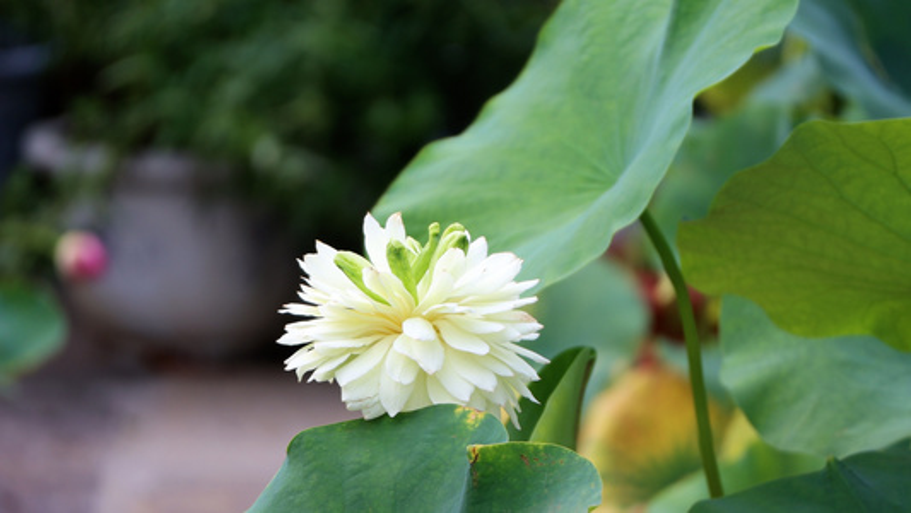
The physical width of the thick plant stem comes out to 0.8 centimetres.
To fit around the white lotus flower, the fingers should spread 12.7 centimetres.
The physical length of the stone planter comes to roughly 65.4 centimetres.
